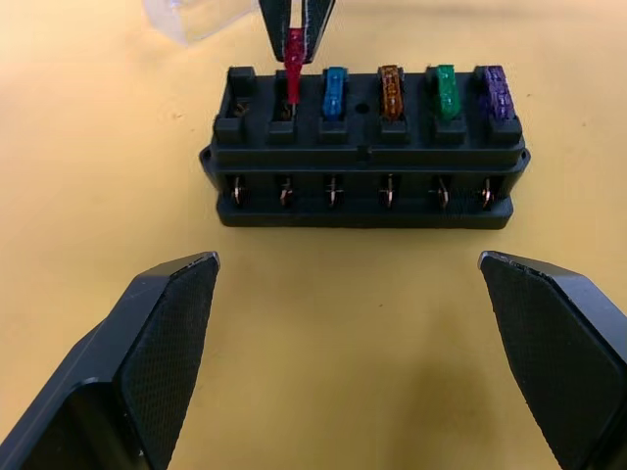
Which side of the green fuse at pixel (447,83), left or right from the camera's view, is nearer to the blue fuse at pixel (336,73) for a hand to reach in?
Answer: Left
With pixel x growing to the right, is the x of the green fuse at pixel (447,83) minus the x of the blue fuse at pixel (336,73) negative or positive?
Answer: Positive
